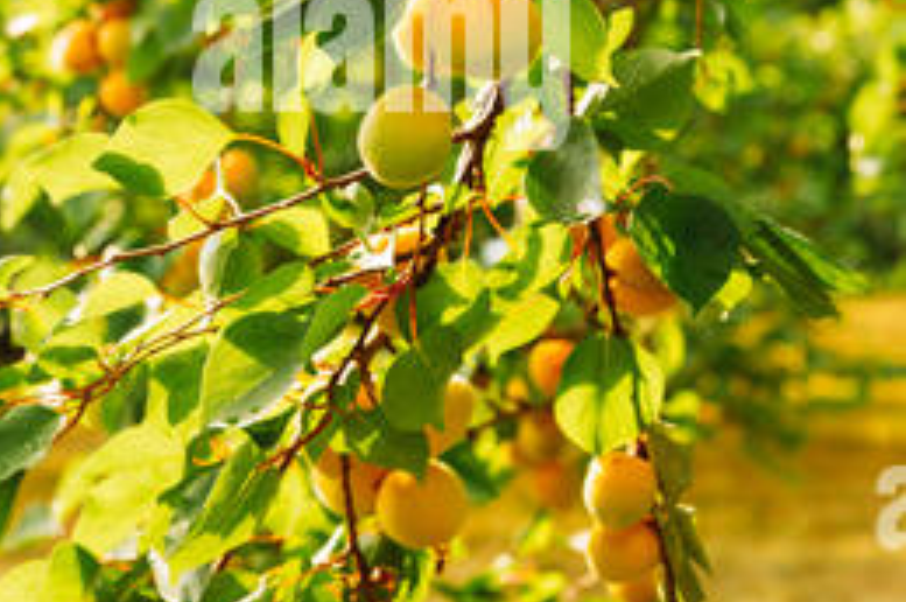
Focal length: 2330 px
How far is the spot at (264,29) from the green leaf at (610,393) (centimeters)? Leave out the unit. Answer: 20.1
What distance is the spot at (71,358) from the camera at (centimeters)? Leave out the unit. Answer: 91.3
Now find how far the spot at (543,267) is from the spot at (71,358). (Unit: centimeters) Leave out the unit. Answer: 18.8
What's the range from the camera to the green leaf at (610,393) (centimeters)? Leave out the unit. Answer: 92.6
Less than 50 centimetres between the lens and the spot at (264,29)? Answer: No
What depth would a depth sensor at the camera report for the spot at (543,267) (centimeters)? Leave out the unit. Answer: 89.6
